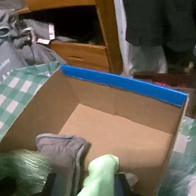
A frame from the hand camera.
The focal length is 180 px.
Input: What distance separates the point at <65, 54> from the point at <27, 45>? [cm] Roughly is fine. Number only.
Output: 21
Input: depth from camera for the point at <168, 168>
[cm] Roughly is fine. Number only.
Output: 27
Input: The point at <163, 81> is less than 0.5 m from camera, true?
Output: no
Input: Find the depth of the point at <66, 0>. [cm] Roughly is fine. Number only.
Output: 67
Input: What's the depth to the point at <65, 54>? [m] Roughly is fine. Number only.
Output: 0.96
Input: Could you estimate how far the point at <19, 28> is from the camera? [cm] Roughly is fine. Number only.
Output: 85
